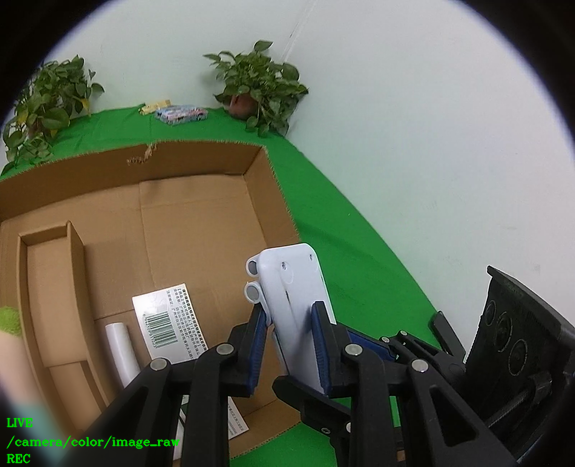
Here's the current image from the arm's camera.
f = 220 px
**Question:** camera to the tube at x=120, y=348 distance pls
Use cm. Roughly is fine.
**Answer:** 15

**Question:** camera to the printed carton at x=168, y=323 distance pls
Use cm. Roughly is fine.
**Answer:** 18

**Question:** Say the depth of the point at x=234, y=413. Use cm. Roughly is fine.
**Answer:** 18

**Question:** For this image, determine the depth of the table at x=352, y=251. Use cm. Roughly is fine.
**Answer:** 51

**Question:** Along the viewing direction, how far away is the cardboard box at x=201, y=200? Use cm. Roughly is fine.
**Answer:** 29

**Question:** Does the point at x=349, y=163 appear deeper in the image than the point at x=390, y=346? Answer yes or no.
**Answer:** yes

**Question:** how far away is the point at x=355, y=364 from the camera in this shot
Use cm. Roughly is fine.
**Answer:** 7

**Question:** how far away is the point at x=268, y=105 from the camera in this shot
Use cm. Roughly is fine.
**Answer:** 67

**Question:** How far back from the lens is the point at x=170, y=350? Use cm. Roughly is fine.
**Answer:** 17

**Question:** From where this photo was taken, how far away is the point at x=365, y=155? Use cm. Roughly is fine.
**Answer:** 62

